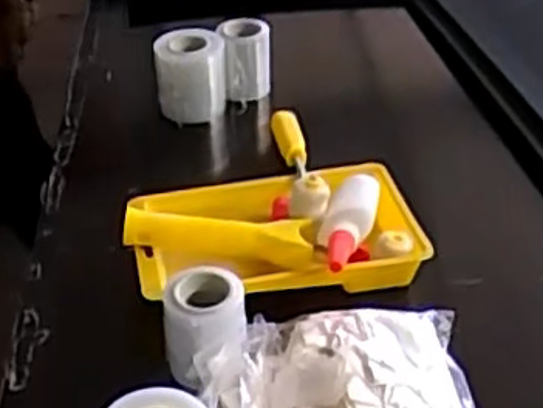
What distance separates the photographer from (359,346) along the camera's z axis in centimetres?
58.9

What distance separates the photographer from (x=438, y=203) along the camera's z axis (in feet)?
3.495

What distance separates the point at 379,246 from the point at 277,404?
16.2cm

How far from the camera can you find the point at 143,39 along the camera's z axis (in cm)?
114.4

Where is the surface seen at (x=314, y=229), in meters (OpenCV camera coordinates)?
(0.031, 0.019, 0.694)

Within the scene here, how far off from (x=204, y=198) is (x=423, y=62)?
1.661ft

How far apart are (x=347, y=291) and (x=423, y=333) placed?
0.071 meters

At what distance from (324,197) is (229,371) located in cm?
17.3

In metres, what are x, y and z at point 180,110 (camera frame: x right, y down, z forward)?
(-0.085, -0.087, 0.870)

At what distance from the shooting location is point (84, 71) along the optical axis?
99.1cm

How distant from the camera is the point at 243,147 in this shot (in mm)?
913

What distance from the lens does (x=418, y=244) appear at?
2.220 ft

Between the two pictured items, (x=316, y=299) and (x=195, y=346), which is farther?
(x=316, y=299)

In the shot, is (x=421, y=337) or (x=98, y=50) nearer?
(x=421, y=337)

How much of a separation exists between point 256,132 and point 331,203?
0.221 metres

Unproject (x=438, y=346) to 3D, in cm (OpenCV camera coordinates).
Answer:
(10.6, 9.2, 62.3)

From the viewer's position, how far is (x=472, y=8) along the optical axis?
1.108 m

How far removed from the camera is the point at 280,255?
2.211 ft

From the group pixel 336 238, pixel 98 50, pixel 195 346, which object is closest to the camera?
pixel 195 346

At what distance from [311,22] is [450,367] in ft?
1.986

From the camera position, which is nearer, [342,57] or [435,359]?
[435,359]

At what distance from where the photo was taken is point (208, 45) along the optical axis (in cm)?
87.3

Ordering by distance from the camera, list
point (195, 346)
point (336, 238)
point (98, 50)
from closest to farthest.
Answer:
point (195, 346) < point (336, 238) < point (98, 50)
